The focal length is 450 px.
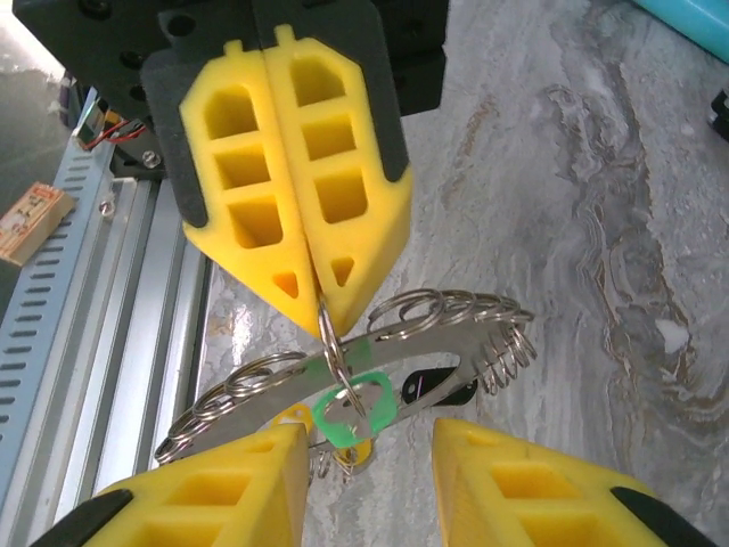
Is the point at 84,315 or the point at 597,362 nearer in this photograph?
the point at 597,362

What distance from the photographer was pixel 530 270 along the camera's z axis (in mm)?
295

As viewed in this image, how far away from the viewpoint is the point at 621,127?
350 mm

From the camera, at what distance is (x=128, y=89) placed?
0.12 metres

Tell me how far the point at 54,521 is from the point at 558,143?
0.41m

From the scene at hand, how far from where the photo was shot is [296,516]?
83 mm

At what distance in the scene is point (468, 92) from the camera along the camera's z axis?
0.38 m

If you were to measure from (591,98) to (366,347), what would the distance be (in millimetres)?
356

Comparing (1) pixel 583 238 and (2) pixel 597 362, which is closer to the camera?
(2) pixel 597 362

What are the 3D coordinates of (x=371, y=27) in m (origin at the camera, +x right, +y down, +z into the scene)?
(0.001, -0.051, 0.092)

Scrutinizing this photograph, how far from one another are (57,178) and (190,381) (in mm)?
216

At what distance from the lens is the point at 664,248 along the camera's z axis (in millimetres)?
297

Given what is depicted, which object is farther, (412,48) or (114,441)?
(114,441)

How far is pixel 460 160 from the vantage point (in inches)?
13.47

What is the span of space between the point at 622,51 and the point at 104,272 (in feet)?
1.52

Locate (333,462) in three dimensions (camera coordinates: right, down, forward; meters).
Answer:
(-0.018, 0.104, 0.246)

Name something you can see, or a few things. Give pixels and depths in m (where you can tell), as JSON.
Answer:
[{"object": "black key", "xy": [429, 381]}, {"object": "keyring", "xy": [386, 350]}, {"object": "green key", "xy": [355, 407], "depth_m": 0.115}, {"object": "yellow key", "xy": [287, 418]}]

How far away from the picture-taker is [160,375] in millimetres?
276
